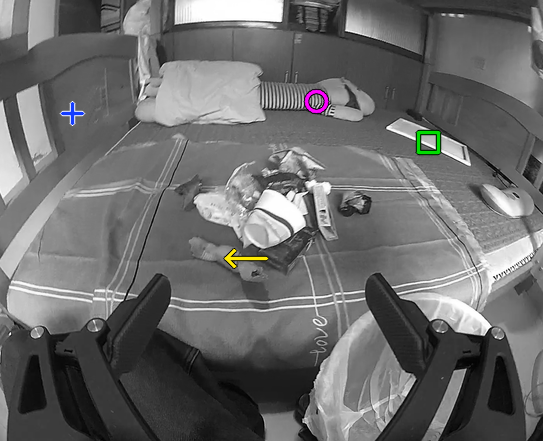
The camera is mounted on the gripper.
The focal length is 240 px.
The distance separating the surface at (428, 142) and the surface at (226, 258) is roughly 1183 mm.
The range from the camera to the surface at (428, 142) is 995 mm.
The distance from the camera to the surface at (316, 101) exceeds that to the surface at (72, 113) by 628 mm.
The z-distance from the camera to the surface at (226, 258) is 360 mm.
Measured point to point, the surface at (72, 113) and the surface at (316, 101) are 1105 mm apart.
